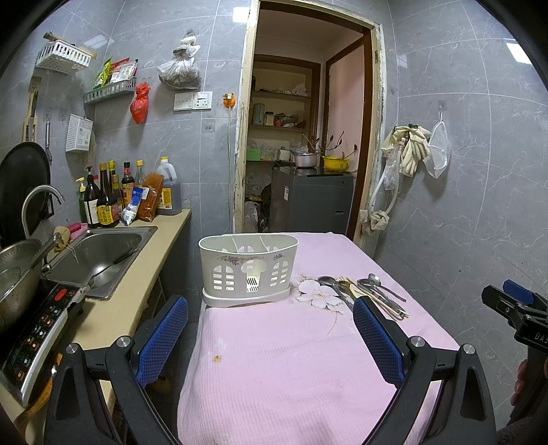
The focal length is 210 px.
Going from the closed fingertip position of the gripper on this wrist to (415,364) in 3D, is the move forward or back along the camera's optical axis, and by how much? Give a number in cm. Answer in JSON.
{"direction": "back", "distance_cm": 7.9}

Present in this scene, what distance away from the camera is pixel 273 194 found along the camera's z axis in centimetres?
176.4

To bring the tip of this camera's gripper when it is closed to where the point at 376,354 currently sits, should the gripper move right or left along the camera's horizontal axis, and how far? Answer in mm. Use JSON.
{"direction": "right", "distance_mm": 47}

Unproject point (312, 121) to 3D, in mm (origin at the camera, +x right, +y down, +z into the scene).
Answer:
(441, -1234, 1952)

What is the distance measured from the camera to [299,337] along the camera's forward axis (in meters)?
0.342

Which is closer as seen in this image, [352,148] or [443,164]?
[443,164]

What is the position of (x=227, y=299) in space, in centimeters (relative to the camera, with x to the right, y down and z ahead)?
(-8.3, 11.8, 39.3)

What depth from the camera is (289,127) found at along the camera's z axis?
2.026 metres

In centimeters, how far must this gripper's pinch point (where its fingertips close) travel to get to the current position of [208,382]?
22.4

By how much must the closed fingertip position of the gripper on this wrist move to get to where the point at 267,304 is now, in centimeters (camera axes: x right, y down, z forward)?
(-0.7, 10.0, 28.8)

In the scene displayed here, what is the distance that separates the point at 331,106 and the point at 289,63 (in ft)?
2.245

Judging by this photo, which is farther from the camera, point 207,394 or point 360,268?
point 360,268

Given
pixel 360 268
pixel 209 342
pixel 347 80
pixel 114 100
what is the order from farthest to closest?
pixel 347 80
pixel 114 100
pixel 360 268
pixel 209 342

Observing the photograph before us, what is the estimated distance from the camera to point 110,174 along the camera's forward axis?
71.8cm

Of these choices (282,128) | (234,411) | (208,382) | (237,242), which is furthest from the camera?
(282,128)

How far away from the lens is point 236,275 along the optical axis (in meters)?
0.371

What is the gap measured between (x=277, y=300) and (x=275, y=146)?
2056 millimetres

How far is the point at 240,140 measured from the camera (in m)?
0.867

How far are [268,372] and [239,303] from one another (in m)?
0.160

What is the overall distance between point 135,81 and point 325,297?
1142 mm

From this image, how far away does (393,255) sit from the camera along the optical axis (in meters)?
1.048

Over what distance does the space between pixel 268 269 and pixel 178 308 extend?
0.292 metres

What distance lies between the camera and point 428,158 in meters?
0.678

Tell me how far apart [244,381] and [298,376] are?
81mm

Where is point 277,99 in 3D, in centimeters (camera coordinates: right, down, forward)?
(7.5, -150.7, 193.2)

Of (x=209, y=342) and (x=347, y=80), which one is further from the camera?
(x=347, y=80)

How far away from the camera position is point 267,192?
6.367 ft
